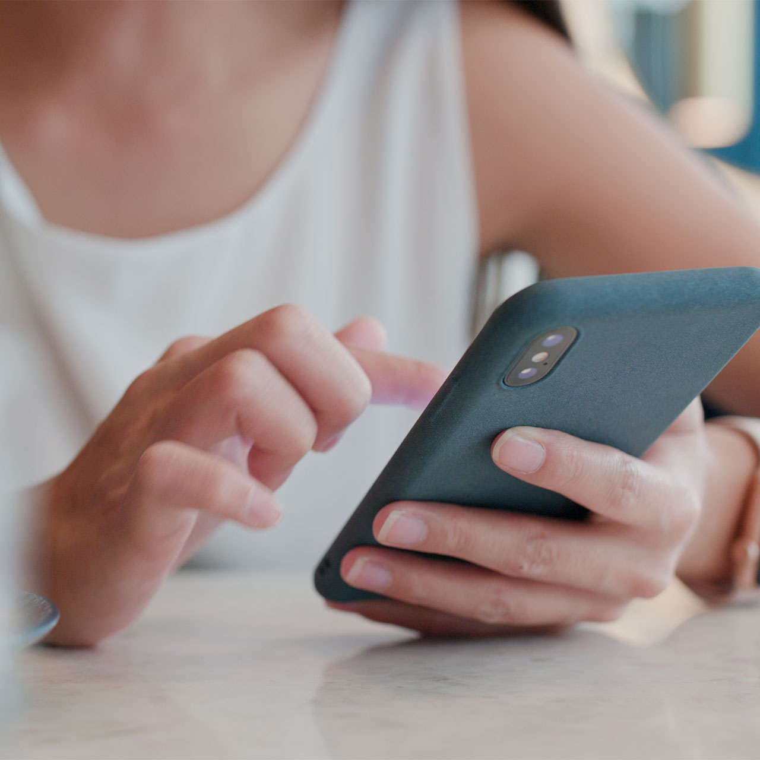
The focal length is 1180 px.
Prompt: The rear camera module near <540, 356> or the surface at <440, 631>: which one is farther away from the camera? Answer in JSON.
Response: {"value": "surface at <440, 631>"}

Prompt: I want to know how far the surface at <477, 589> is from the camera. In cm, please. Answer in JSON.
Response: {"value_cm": 34}

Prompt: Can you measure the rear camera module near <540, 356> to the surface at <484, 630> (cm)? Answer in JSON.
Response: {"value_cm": 12}

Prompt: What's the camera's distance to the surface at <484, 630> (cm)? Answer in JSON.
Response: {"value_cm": 36}

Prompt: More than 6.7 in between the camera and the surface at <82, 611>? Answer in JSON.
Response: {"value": true}

